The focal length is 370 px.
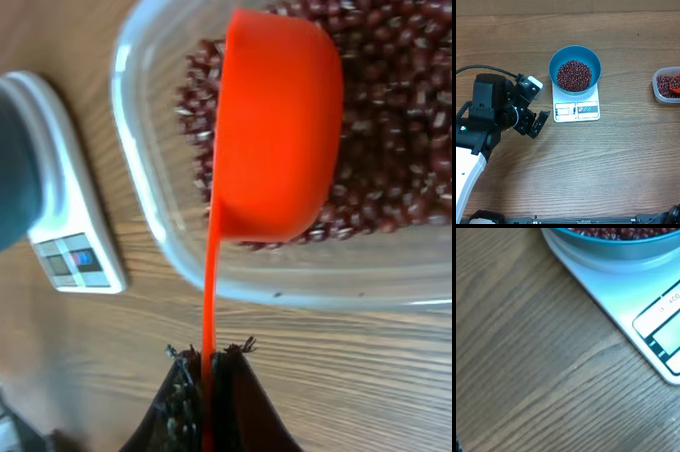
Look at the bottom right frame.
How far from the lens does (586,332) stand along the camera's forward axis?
0.308 meters

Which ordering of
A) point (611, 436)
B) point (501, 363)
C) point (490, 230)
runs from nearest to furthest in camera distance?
1. point (611, 436)
2. point (501, 363)
3. point (490, 230)

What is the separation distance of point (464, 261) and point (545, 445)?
175 millimetres

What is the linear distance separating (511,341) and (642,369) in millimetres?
111

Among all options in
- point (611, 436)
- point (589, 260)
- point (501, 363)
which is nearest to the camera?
point (589, 260)

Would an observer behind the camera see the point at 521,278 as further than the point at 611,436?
Yes

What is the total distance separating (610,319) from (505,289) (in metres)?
0.094

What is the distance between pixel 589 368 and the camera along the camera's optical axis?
0.300m

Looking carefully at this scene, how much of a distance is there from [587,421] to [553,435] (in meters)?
0.028

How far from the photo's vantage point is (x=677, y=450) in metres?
0.272

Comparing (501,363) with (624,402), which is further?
(501,363)

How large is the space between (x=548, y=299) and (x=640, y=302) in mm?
82

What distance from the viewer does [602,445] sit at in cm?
28.5

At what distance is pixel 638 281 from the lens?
0.285 m

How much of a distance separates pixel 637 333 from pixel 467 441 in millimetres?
154

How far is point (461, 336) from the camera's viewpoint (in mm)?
329

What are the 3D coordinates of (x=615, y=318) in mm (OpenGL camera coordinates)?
(37, 17, -283)

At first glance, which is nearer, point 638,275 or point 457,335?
point 638,275

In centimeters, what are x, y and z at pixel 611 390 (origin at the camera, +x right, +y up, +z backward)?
(3.5, -3.9, -29.2)

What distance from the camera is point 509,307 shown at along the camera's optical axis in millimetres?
327

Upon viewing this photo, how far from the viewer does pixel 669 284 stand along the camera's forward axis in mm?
280

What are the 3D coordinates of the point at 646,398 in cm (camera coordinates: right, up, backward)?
(6.1, -4.6, -28.5)

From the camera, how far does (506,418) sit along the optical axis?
11.98 inches
